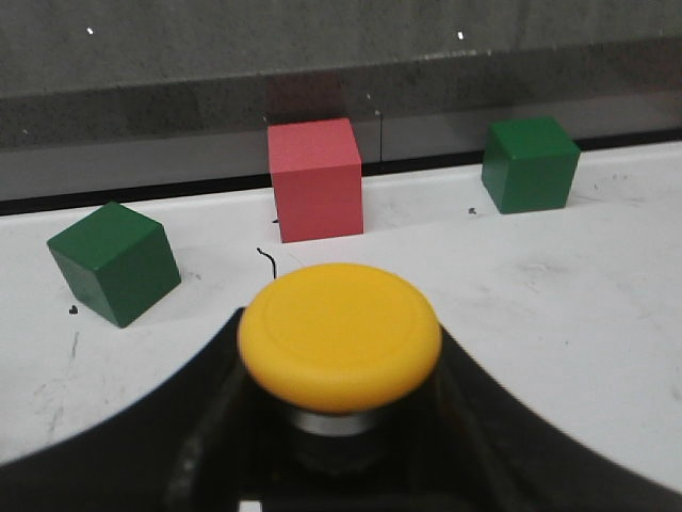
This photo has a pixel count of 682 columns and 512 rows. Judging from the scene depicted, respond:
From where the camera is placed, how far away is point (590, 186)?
40.6 centimetres

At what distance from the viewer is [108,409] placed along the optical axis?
0.276 m

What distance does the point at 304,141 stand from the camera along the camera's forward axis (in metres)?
0.359

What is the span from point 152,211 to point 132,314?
108mm

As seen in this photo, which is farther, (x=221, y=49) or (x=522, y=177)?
(x=221, y=49)

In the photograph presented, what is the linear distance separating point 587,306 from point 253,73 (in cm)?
26.5

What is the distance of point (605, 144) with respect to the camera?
0.444 meters

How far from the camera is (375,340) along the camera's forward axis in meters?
0.092

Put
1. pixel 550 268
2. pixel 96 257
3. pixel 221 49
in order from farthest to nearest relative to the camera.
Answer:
1. pixel 221 49
2. pixel 550 268
3. pixel 96 257

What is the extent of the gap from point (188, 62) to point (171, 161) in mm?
75

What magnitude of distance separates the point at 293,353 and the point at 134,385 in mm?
232

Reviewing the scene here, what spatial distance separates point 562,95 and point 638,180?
9.0cm

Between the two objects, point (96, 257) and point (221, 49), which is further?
point (221, 49)

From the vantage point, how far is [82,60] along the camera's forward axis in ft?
1.280

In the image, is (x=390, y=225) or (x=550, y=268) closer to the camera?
(x=550, y=268)

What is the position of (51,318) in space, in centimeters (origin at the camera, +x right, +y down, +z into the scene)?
(-17.9, 5.3, 32.6)

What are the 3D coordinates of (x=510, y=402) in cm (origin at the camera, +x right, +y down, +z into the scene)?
(2.6, 2.7, 8.2)

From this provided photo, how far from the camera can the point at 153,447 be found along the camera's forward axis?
0.065 m

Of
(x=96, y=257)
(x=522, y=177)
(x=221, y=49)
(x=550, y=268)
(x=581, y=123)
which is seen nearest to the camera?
(x=96, y=257)

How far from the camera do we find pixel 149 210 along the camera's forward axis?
0.405 meters

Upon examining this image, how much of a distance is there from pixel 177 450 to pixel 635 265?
13.73 inches

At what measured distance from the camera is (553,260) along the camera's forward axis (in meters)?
0.347

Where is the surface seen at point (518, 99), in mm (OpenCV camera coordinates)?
(135, -101, 401)
